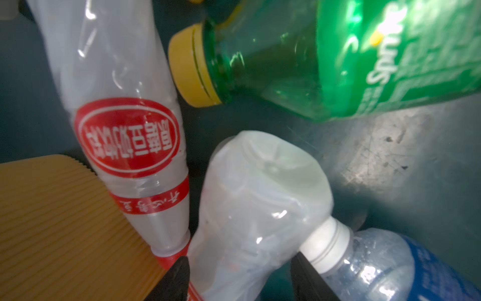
Input: Gripper needs to face the white bottle @ (107, 61). What's the shift across and up/down?
Output: Left 50 mm, then up 92 mm.
Input: How far are the fingers' ends from the green bottle @ (334, 59)?
Output: 97 mm.
Input: Distance of the white bottle @ (107, 61) from the lens?
Output: 66 mm.
